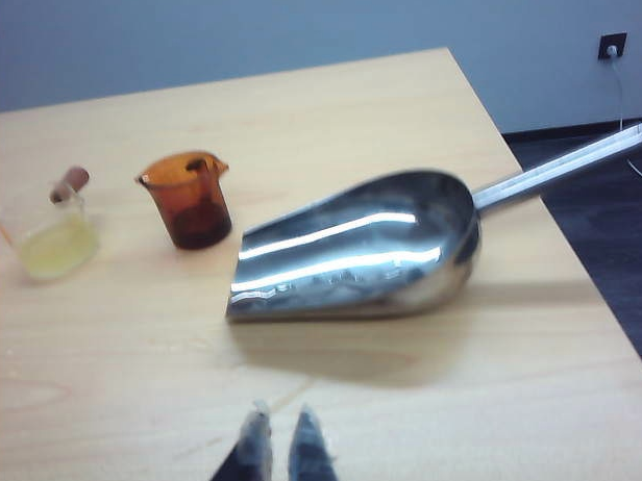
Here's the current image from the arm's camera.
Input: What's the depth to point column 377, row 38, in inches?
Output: Around 64.2 inches.
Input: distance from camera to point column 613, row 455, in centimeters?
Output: 20.2 centimeters, roughly.
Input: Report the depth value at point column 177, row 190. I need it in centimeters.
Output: 34.3 centimeters, roughly.
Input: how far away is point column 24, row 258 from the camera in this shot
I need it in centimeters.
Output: Approximately 37.9 centimeters.
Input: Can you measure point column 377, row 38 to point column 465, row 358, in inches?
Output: approx 62.1 inches
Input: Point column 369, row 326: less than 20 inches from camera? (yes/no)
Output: Yes
